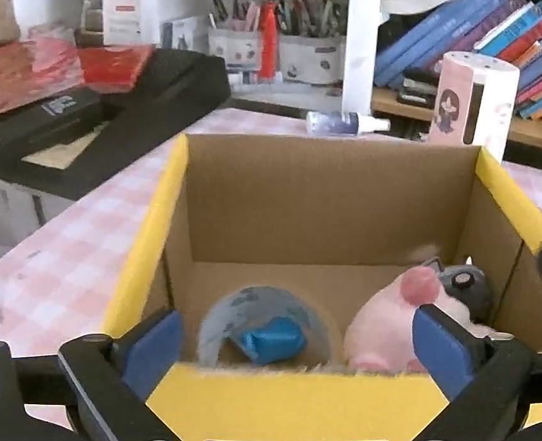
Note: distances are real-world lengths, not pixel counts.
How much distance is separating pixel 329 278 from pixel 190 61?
1.636 feet

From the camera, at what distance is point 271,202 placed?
14.69 inches

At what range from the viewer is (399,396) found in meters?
0.18

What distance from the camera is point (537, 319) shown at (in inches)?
10.05

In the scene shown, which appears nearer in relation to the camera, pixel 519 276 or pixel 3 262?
pixel 519 276

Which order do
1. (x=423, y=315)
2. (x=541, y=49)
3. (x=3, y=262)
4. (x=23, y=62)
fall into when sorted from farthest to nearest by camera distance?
(x=23, y=62) > (x=541, y=49) > (x=3, y=262) > (x=423, y=315)

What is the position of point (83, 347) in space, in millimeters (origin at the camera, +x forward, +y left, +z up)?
(94, 41, -28)

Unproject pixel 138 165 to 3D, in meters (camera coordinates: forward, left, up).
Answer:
(0.560, 0.162, 0.066)

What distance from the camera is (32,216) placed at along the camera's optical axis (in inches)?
45.98

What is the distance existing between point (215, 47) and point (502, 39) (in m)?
0.54

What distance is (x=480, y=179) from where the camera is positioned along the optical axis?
1.135 feet

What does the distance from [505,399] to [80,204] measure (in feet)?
1.58

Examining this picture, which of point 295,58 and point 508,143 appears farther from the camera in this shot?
point 295,58

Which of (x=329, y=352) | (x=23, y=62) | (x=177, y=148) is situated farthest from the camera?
(x=23, y=62)

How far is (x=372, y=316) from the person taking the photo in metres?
0.27

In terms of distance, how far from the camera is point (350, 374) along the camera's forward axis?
0.556ft

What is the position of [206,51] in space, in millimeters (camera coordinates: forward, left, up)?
(942, 139, 351)

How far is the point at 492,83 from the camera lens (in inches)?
15.74

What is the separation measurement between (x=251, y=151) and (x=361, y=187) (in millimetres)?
90

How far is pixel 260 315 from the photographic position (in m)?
0.30

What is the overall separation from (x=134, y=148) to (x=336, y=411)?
1.621 ft

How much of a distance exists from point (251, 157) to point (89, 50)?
0.58 meters

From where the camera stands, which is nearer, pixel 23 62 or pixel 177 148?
pixel 177 148
